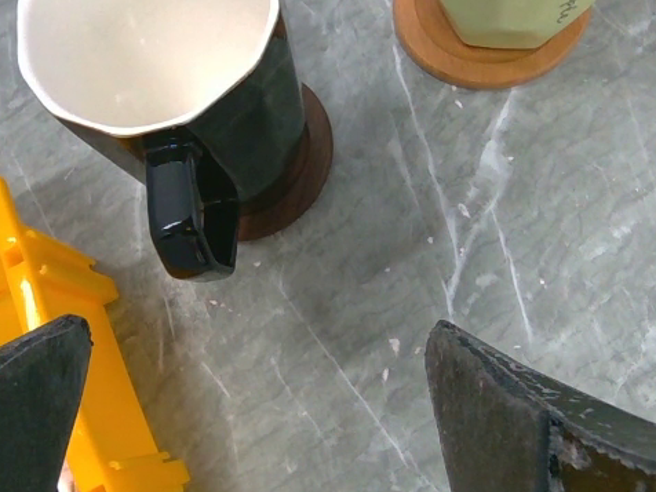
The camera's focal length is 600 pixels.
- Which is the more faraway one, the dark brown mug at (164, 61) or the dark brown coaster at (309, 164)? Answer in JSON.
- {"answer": "dark brown coaster"}
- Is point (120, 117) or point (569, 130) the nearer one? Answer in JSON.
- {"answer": "point (120, 117)"}
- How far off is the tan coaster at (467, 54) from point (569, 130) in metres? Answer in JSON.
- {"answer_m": 0.057}
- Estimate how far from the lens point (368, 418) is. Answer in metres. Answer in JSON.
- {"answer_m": 0.252}
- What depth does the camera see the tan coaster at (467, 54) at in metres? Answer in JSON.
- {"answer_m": 0.281}
